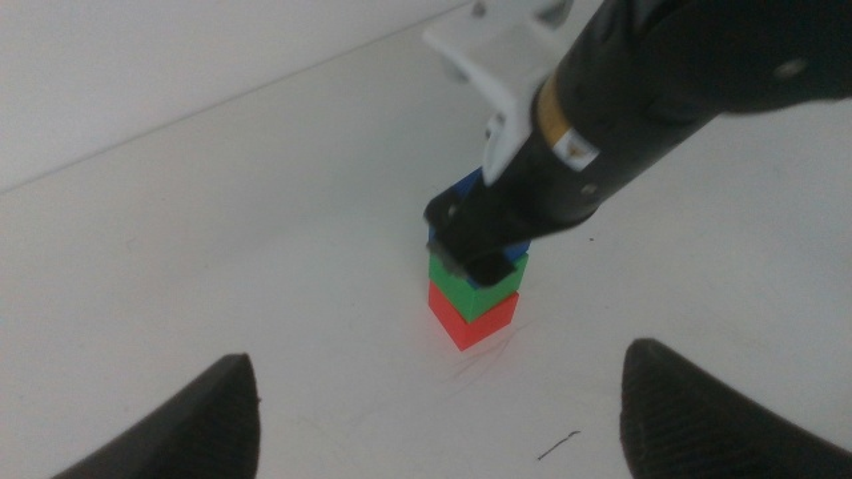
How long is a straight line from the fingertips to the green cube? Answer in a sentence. I'd put it at 30 cm.
